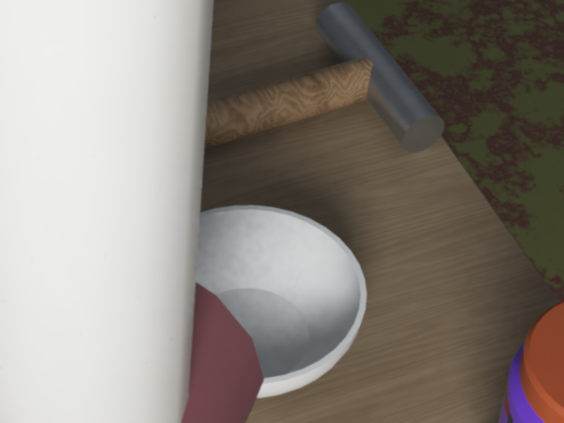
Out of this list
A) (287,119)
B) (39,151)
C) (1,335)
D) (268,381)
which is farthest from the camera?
(287,119)

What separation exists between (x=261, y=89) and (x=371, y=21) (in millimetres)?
1602

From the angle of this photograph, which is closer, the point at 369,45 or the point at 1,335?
the point at 1,335

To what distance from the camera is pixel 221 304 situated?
20.69 inches

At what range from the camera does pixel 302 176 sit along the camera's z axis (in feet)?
2.654

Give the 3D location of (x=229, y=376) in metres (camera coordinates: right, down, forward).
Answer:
(-0.019, 0.059, 0.520)

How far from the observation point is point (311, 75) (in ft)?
2.722

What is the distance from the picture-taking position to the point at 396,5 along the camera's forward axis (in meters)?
2.429

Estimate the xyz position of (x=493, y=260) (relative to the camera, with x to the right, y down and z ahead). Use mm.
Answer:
(112, 26, 769)

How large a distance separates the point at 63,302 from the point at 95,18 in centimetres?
10.2

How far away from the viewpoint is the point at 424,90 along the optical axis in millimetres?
2281

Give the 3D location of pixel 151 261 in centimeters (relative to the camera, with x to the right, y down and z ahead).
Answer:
(-3.6, 1.4, 40.7)

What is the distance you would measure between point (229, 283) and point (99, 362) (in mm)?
319

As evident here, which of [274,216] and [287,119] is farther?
[287,119]

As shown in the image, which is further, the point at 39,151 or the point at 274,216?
the point at 274,216

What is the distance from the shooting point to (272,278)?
74.5 centimetres

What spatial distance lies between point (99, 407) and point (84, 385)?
0.014m

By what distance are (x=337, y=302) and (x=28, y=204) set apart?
1.193 ft

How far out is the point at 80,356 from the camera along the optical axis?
1.386 ft

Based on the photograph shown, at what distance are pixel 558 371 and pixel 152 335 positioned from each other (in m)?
0.202

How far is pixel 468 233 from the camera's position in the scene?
2.568ft

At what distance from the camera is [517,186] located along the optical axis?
2138 mm

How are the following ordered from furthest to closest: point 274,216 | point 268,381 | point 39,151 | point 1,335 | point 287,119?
1. point 287,119
2. point 274,216
3. point 268,381
4. point 1,335
5. point 39,151
